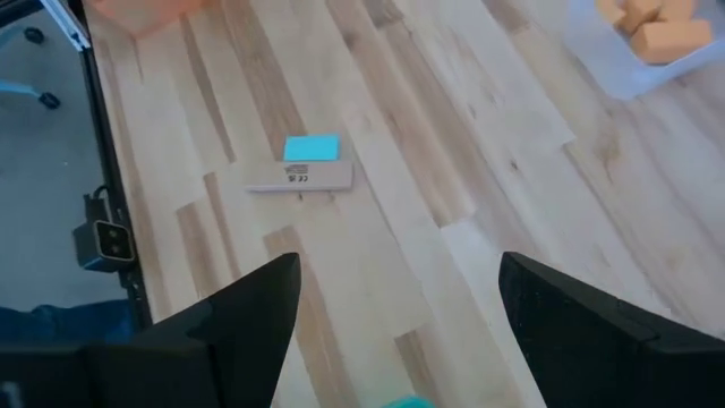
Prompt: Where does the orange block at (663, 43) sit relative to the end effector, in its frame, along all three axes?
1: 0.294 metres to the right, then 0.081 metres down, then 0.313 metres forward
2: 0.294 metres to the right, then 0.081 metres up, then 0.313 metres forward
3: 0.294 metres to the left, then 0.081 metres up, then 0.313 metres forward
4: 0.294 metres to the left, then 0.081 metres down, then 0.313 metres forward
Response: 2: 0.294 metres to the right, then 0.081 metres up, then 0.313 metres forward

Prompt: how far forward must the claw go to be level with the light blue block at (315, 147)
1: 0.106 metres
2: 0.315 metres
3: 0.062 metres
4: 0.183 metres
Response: 2: 0.315 metres

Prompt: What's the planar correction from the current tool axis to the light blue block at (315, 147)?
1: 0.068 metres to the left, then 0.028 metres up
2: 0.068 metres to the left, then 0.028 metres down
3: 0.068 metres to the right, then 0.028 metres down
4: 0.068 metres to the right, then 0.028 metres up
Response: 2: 0.068 metres to the left, then 0.028 metres down

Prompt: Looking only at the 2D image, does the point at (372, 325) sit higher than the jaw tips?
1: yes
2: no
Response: 2: no

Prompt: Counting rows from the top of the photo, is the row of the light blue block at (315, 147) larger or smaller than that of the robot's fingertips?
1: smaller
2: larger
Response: 1: smaller

